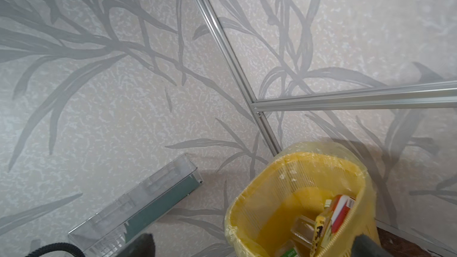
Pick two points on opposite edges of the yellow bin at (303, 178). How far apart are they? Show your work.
True span ≈ 27.2 cm
Opposite edges: (225, 223), (375, 223)
Apparent span = 375 − 225 = 150 px
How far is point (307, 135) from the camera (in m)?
0.651
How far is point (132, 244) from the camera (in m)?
0.084
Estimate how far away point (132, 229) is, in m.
0.541
